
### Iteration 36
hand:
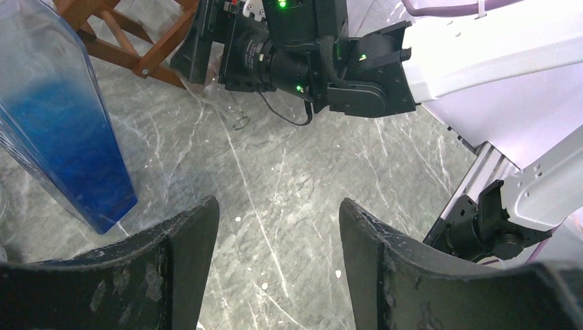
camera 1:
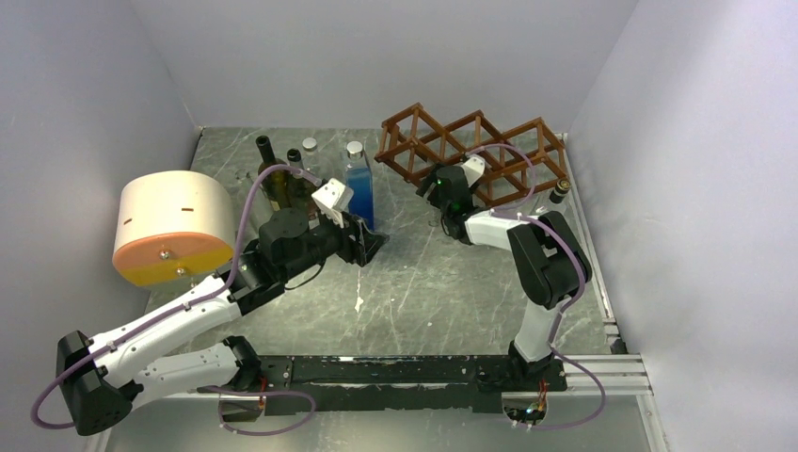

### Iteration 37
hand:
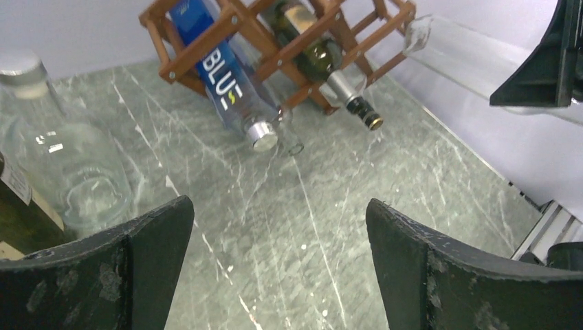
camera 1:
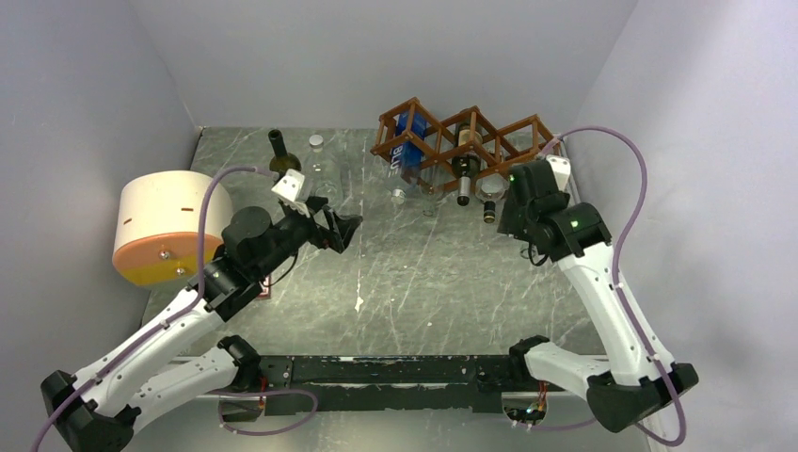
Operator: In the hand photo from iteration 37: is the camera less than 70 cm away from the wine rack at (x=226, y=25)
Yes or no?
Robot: yes
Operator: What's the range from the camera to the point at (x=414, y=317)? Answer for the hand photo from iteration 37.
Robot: 9.2 cm
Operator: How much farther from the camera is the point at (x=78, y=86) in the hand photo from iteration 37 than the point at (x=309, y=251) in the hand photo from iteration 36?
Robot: 10.3 cm
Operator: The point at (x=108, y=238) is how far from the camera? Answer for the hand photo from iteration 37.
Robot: 8.8 cm
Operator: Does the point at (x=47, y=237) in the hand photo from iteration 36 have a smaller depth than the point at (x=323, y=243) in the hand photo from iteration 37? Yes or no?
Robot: yes
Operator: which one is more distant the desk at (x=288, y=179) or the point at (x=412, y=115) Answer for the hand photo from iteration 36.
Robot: the point at (x=412, y=115)
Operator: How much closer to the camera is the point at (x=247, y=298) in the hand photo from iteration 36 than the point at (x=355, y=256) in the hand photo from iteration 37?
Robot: 9.3 cm
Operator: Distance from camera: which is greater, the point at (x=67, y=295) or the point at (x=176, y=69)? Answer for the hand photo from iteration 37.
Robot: the point at (x=176, y=69)
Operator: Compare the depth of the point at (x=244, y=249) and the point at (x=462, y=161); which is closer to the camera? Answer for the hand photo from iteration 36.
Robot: the point at (x=244, y=249)
